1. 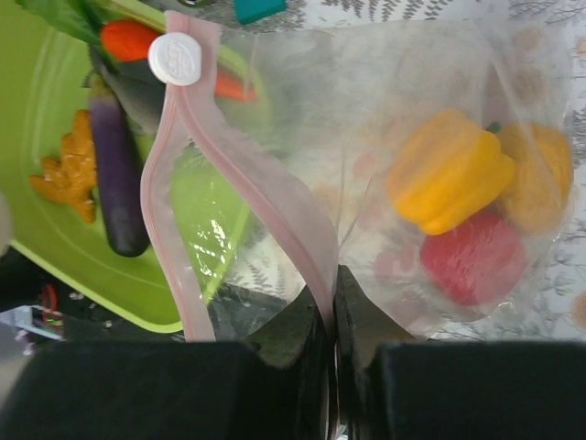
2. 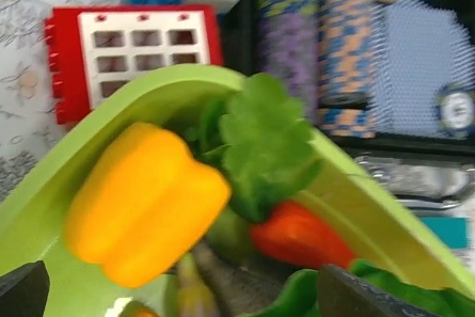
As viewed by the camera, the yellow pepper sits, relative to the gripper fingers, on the left.
